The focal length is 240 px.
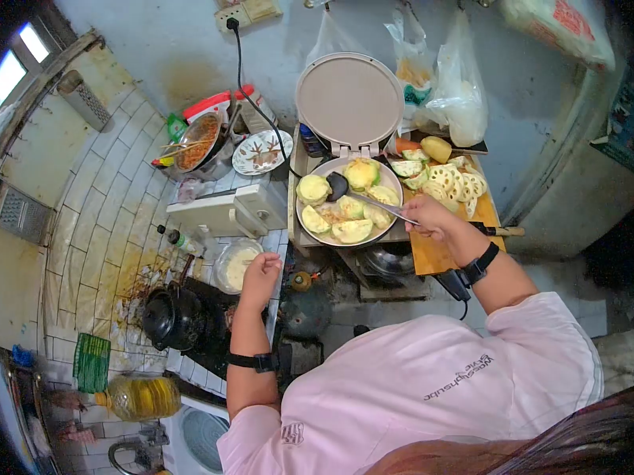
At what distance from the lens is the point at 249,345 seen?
15.58 inches

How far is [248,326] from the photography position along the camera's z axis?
0.413 meters

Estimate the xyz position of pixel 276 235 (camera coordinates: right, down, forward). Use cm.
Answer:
(-14.7, -0.7, 87.8)

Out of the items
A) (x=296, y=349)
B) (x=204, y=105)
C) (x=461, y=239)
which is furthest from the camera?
(x=296, y=349)

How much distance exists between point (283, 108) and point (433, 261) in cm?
67.7

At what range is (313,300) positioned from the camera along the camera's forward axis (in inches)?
45.51

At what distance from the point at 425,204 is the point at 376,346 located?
0.911 ft

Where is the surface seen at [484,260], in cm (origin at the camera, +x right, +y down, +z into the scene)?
(29.4, 3.8, 35.4)

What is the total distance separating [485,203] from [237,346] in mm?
690

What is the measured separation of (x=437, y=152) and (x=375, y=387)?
0.586 meters

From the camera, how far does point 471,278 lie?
14.53 inches

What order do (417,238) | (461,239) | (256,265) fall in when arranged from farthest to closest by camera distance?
(417,238) → (256,265) → (461,239)

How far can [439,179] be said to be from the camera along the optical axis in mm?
571

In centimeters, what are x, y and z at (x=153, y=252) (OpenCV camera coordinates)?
(-61.8, 5.1, 76.8)

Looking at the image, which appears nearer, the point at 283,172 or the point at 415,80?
the point at 415,80

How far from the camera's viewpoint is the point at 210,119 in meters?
0.671

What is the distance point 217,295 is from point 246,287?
40.1 centimetres

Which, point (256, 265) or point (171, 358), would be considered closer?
point (256, 265)

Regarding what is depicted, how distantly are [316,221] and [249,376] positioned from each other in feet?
1.270

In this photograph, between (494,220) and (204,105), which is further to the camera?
(204,105)

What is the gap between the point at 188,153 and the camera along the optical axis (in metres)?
0.669

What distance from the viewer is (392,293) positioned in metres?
1.303

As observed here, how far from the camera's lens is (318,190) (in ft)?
2.070
